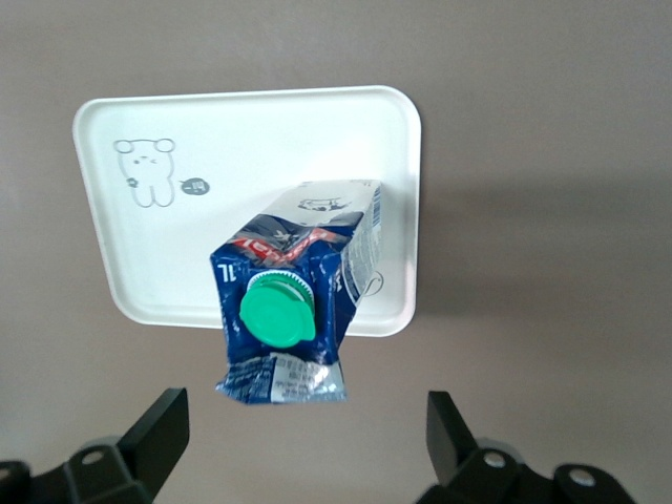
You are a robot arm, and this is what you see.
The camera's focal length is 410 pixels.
which direction should the gripper slide sideways so it gets closer to the green cap at (x=278, y=305)? left
Would a straight-line move of 20 inches from the gripper's fingertips be enough to reach the tray at (x=181, y=168)? (Y/N) Y
vertically in the picture, does the tray at (x=181, y=168) go down or up to reach the green cap at (x=278, y=305)? down
Answer farther or closer: relative to the camera, which way must the tray at (x=181, y=168) move to reach the green cap at (x=278, y=305)? closer
